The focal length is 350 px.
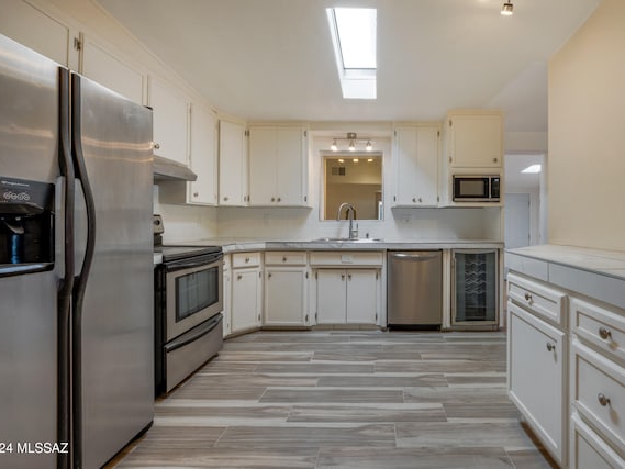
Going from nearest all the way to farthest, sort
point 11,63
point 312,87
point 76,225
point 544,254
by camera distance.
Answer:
point 11,63 < point 76,225 < point 544,254 < point 312,87

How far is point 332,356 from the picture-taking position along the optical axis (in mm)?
2943

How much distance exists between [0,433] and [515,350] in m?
2.19

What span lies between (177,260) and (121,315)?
68cm

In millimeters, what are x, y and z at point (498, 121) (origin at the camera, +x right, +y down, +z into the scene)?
(1945, -1185, 3571)

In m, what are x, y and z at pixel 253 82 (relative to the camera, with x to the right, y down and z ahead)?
(-0.50, -1.28, 2.94)

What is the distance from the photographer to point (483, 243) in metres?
3.53

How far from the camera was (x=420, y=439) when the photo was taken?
1764 mm

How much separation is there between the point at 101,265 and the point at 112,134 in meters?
0.57

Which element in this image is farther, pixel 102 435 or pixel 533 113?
pixel 533 113

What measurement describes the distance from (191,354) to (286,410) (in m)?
0.82

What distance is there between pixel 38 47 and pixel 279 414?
225 cm

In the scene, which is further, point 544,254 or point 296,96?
point 296,96

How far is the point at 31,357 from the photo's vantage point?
3.90ft

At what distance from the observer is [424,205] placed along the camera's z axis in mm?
3900

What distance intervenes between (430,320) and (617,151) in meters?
2.26

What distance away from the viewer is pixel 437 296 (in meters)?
3.55

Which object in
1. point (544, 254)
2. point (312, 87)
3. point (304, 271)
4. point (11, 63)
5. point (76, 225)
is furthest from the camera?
point (304, 271)

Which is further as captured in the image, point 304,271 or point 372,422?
point 304,271

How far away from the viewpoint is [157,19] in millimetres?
2077

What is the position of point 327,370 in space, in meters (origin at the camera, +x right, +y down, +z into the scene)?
(0.12, 1.04, 2.65)

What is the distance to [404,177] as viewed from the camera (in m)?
3.90

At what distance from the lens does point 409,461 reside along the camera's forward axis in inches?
63.1
